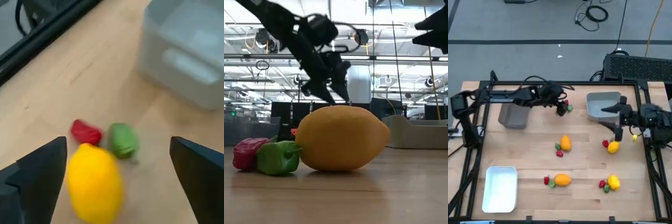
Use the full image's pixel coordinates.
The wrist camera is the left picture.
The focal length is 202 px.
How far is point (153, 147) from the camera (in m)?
0.225
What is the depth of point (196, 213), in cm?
8.4
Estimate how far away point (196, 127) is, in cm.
23.7
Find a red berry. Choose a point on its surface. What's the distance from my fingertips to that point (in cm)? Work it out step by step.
Where the fingertips would meet: pixel (119, 149), depth ≈ 11.0 cm
Red berry: pixel (85, 132), depth ≈ 20.4 cm
Forward = object depth − fingertip depth = 20.4 − 11.0 = 9.4 cm
Right of the fingertips ≈ -2.5 cm
Down from the fingertips ≈ -0.1 cm
Total distance = √(forward² + right² + down²) = √(9.4² + (-2.5)² + (-0.1)²) = 9.7 cm
